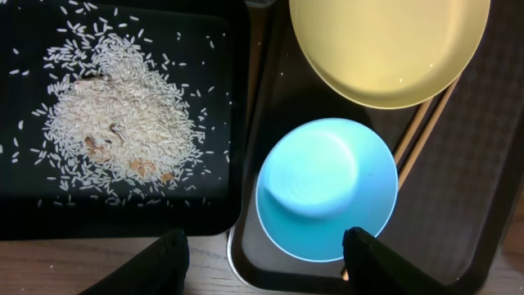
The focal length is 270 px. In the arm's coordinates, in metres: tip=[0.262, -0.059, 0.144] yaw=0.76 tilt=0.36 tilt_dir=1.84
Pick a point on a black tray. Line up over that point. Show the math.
Black tray: pixel (201, 17)
Where the gripper would land: (233, 163)
Offset right in the image ≈ -0.026 m
Offset up in the image ≈ 0.122 m
Image right, in the arm's axes = (cos(yaw), sin(yaw)) = (cos(0.76), sin(0.76)) = (0.725, 0.689)
Image up, in the arm's axes = (-sin(yaw), cos(yaw)) = (-0.689, 0.725)
Move = offset right × image right + offset up × image up = -0.026 × (0.725, 0.689) + 0.122 × (-0.689, 0.725) = (-0.103, 0.071) m
New position = tip + move = (0.262, -0.059) + (-0.103, 0.071) = (0.159, 0.012) m
Length of the move = √((-0.103)² + 0.071²) = 0.125 m
Already lined up (within 0.02 m)? 0.125 ≥ 0.02, so no
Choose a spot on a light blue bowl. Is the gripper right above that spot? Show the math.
Light blue bowl: pixel (328, 179)
Where the gripper would land: (233, 163)
Offset right in the image ≈ 0.092 m
Offset up in the image ≈ -0.020 m
Image right, in the arm's axes = (cos(yaw), sin(yaw)) = (cos(0.76), sin(0.76)) = (0.725, 0.689)
Image up, in the arm's axes = (-sin(yaw), cos(yaw)) = (-0.689, 0.725)
Move = offset right × image right + offset up × image up = 0.092 × (0.725, 0.689) + (-0.020) × (-0.689, 0.725) = (0.080, 0.049) m
New position = tip + move = (0.262, -0.059) + (0.080, 0.049) = (0.342, -0.010) m
Length of the move = √(0.080² + 0.049²) = 0.094 m
Lined up (within 0.02 m)? 0.094 ≥ 0.02, so no
